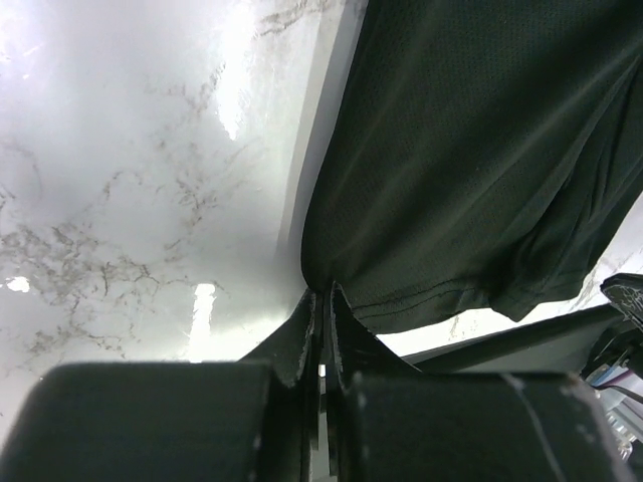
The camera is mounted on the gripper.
- For this image, determine the depth of pixel (562,362). (Unit: m) Number only.
= 0.373
- Which is closer: pixel (530,225), pixel (323,183)?
= pixel (323,183)
- What's the distance between pixel (323,183) and pixel (265,303)? (Unit: m) Number only.
= 0.050
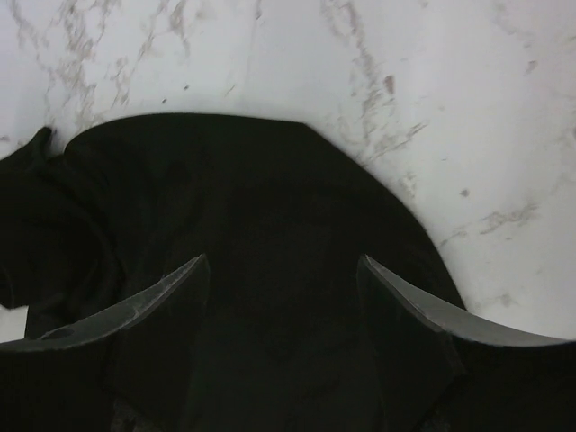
- For this image, determine the depth of pixel (400,245). (Unit: m) Number only.
= 0.243
- Which is closer: pixel (216,69), pixel (435,229)?
= pixel (435,229)
- What's the distance between pixel (400,245) and pixel (346,68)? (Unit: m) Number only.
= 0.138
